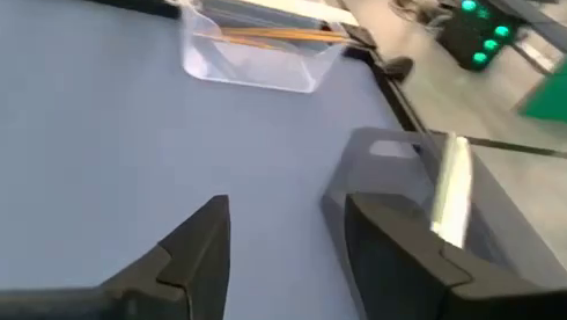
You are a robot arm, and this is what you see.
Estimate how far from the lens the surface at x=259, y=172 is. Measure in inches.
Maybe 14.5 inches.
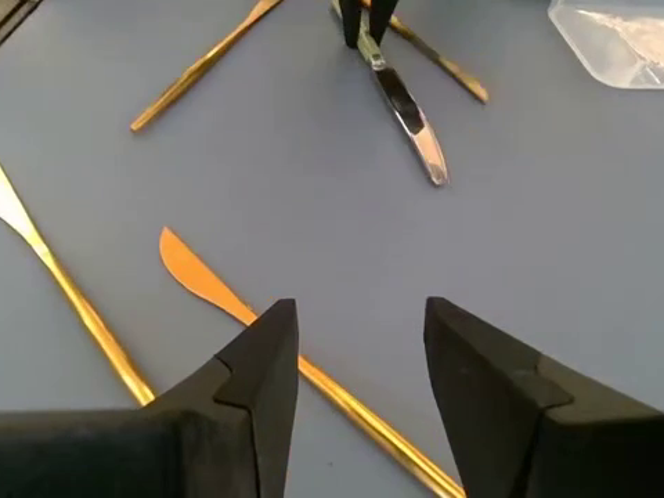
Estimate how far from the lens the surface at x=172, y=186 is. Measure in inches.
Maybe 9.9 inches.
